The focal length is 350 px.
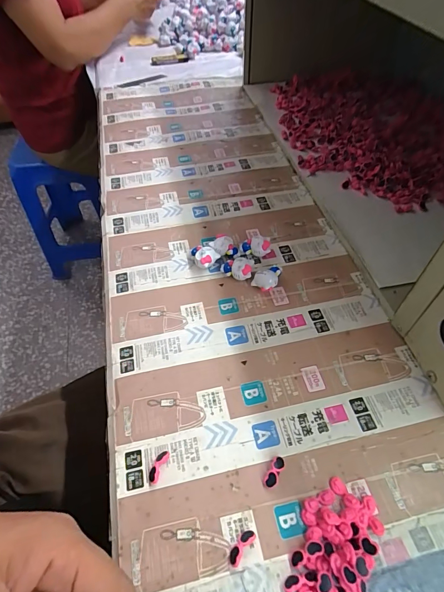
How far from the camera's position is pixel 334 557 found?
0.222 metres

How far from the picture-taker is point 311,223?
44.2 centimetres

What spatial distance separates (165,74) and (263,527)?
2.723 ft

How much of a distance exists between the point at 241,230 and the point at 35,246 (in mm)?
1344

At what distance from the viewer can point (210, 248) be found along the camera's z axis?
0.390 m

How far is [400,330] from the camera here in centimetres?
33.3

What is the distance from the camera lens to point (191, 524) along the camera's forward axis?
245 millimetres

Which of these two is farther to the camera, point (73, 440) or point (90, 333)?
point (90, 333)

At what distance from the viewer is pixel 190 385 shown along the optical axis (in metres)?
0.307

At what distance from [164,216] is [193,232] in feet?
0.160

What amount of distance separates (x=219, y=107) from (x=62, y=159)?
59.0cm

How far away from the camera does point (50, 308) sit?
127.0 cm

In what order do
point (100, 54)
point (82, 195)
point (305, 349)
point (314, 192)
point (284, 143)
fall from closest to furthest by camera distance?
point (305, 349) < point (314, 192) < point (284, 143) < point (100, 54) < point (82, 195)

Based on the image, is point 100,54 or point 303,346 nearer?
point 303,346

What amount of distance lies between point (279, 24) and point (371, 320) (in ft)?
1.790

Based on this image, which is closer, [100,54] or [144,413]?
[144,413]

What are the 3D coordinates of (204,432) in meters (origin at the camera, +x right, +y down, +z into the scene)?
(-0.014, 0.112, 0.284)

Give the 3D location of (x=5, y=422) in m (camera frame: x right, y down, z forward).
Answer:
(-0.256, 0.150, 0.409)

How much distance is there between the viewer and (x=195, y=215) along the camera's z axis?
45.3 centimetres

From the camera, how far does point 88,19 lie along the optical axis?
764mm

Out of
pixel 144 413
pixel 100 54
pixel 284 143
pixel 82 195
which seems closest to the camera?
pixel 144 413

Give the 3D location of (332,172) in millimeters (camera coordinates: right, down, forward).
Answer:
(155, -174, 486)

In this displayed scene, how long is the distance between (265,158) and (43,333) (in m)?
1.029
